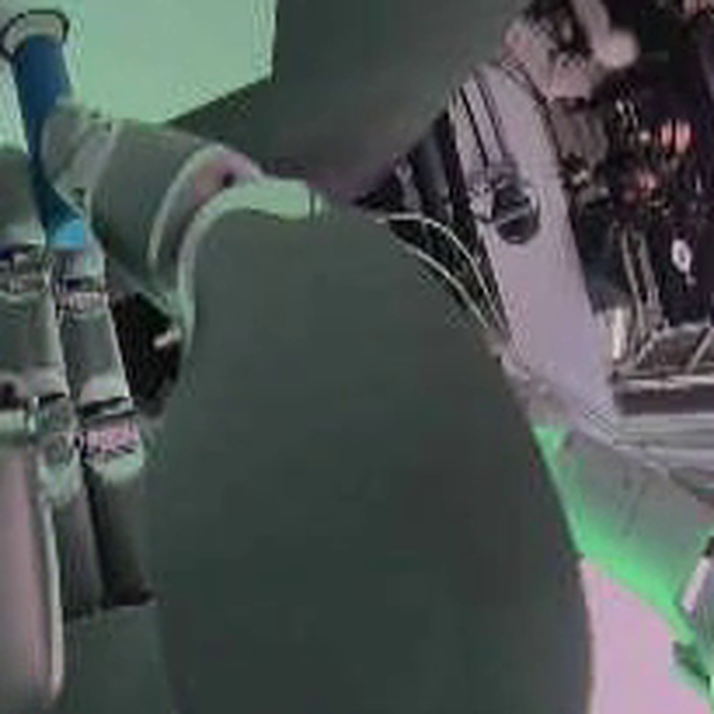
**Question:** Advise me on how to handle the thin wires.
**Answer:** Move them gently without pulling or sharply bending them, so they don't break or come loose.

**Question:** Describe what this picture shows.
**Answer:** A blurry, green- and pink-tinted close-up shows a large dark rounded shape in the middle, jointed grey robotic finger parts and a blue cylinder on the left, and cluttered equipment with wires on the right.

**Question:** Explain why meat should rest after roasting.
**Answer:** Resting lets the juices settle back through the meat, so less runs out when it is carved.

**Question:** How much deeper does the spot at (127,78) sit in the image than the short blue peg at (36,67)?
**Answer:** Estimated 6.2 cm.

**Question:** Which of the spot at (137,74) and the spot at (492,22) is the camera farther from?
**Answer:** It would be the spot at (492,22).

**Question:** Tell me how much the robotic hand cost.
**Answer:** Can't tell from the photo.

